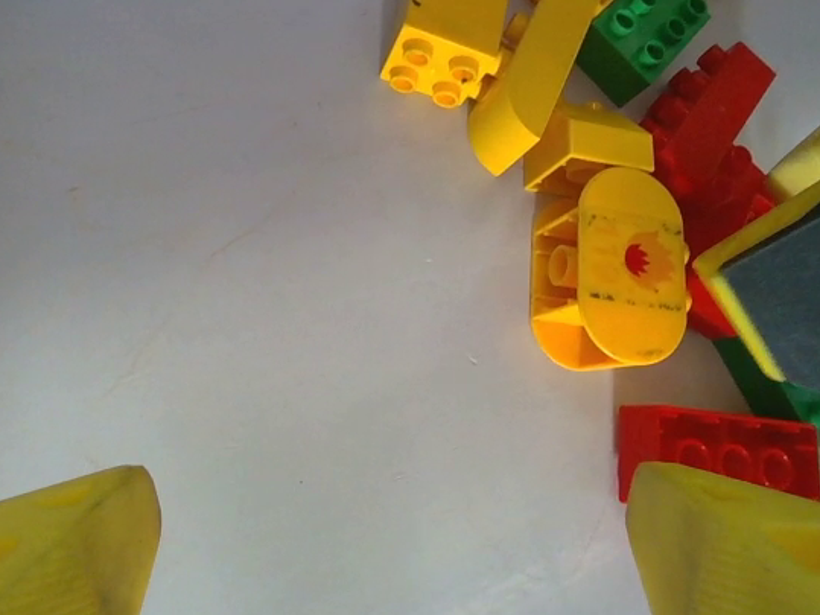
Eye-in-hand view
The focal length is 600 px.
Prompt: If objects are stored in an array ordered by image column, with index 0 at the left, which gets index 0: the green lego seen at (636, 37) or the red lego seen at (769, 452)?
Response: The green lego.

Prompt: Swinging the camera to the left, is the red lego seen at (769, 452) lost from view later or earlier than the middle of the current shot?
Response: Earlier.

